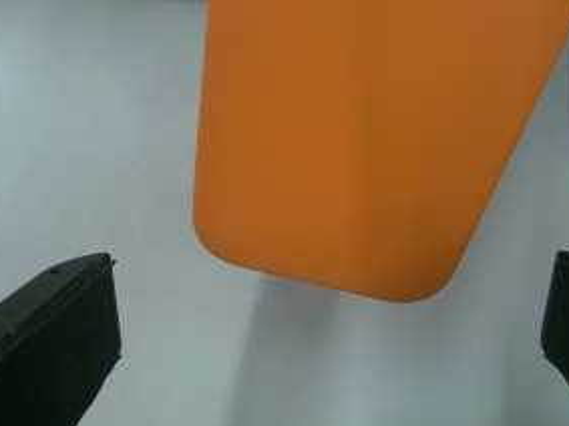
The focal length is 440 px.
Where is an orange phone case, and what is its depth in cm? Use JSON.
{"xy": [370, 95], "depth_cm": 9.4}
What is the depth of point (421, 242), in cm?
11.0
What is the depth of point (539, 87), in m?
0.089
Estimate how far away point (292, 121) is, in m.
0.099
